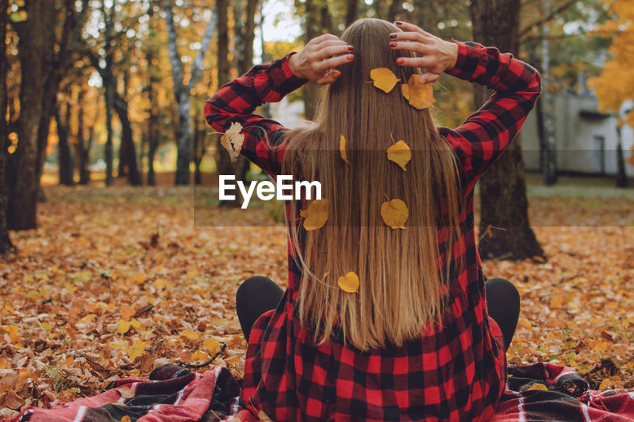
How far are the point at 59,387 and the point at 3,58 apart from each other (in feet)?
14.3

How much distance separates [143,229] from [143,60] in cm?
1871

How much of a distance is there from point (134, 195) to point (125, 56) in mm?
6983

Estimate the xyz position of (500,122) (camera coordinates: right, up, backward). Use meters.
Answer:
(0.66, 0.32, -2.43)

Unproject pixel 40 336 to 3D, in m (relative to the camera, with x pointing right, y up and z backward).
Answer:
(-1.65, -0.74, -4.24)

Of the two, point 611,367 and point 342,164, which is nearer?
point 342,164

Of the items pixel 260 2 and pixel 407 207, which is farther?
pixel 260 2

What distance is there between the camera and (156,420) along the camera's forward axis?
8.83 feet

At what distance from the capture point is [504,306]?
118 inches

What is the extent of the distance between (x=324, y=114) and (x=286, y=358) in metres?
0.94

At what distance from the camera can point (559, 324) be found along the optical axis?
15.6ft

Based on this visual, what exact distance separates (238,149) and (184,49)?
81.6ft

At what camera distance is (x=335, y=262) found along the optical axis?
238 cm

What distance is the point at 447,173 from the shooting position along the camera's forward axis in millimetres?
2272

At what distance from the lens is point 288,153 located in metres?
2.36

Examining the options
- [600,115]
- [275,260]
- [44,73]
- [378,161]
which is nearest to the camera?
[378,161]

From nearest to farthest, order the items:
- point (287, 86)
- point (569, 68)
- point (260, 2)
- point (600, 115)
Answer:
point (287, 86) → point (260, 2) → point (569, 68) → point (600, 115)

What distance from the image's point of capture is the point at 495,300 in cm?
300

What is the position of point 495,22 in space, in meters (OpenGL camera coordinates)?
(1.70, 1.81, -6.48)

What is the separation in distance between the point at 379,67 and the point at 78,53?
713 inches

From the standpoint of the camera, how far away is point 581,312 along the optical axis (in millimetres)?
5122

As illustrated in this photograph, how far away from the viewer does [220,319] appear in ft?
15.7

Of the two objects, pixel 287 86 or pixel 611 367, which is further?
pixel 611 367
